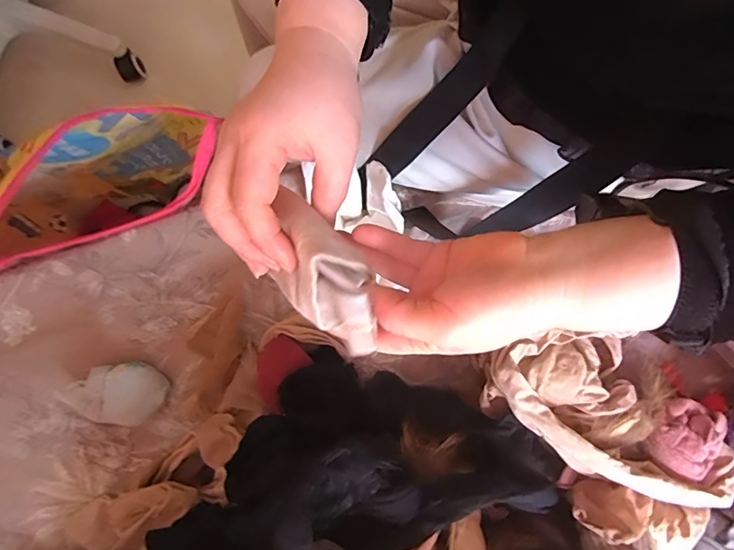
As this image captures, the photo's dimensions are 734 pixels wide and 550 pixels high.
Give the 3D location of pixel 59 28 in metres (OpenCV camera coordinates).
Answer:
(-0.655, -0.531, 1.064)

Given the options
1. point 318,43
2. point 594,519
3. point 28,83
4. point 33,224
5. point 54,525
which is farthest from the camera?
point 28,83

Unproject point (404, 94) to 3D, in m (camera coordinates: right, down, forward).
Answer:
(0.034, -0.159, 0.401)

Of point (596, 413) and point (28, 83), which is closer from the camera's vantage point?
point (596, 413)

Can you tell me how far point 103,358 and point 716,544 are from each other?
0.586 meters

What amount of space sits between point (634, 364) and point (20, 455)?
59.5 cm

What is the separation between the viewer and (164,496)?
15.35 inches

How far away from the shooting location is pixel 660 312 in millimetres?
222

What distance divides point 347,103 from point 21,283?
18.58 inches

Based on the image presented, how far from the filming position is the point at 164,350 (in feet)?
1.621

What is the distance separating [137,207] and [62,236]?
22.3 cm

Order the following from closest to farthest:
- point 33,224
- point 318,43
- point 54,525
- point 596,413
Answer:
point 318,43, point 596,413, point 54,525, point 33,224

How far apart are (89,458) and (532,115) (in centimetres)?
52.3

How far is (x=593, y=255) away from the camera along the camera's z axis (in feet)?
0.756

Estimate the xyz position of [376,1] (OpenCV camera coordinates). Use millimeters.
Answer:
(7, -168, 283)

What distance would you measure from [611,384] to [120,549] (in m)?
0.424

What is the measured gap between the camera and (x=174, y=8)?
1124mm

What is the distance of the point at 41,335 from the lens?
0.525 m

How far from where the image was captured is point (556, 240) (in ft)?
0.799

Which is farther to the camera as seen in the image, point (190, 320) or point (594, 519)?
point (190, 320)

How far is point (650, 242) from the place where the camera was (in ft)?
0.729

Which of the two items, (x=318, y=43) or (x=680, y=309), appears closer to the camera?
(x=680, y=309)

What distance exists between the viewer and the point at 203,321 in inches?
19.27
